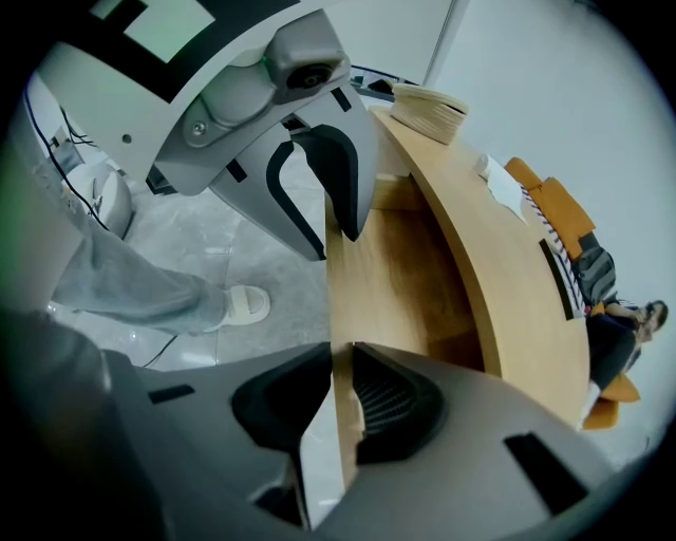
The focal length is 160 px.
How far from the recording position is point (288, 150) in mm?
74

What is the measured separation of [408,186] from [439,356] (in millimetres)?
247

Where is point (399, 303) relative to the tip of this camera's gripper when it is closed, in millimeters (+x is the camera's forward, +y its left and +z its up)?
(88, -78, 5)

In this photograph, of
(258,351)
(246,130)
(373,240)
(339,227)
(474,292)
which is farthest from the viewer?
(258,351)

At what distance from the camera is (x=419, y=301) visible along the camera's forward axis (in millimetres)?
197

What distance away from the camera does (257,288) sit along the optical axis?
1.553 ft

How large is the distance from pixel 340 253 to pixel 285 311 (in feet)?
1.408

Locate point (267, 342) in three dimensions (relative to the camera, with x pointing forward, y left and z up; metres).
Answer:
(0.437, 0.237, -0.238)

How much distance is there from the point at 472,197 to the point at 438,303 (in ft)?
0.511

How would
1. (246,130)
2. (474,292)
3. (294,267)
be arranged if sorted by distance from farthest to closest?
(294,267), (474,292), (246,130)

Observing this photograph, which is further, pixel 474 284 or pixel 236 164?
pixel 474 284

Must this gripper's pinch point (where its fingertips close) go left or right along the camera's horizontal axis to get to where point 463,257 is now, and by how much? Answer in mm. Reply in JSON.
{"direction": "right", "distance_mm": 110}

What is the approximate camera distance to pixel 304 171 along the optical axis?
0.857 meters

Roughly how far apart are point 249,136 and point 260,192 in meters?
0.029

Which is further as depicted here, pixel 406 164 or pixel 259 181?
pixel 406 164

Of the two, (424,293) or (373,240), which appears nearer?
(424,293)

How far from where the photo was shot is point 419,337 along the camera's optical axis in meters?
0.176

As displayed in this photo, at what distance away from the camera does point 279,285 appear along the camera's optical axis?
20.65 inches

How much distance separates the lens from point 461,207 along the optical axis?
0.490 ft

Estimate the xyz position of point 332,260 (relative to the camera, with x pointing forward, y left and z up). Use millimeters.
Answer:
(137, 10, 5)

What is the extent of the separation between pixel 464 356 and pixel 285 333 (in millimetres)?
462

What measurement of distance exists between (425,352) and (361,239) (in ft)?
0.568

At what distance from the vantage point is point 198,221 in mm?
583

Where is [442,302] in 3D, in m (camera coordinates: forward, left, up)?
(0.198, -0.136, -0.051)

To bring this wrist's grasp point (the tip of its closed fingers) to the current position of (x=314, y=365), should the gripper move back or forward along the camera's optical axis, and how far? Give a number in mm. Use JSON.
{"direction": "back", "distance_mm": 22}

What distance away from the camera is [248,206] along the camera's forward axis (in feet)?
0.252

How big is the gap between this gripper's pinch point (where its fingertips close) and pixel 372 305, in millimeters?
93
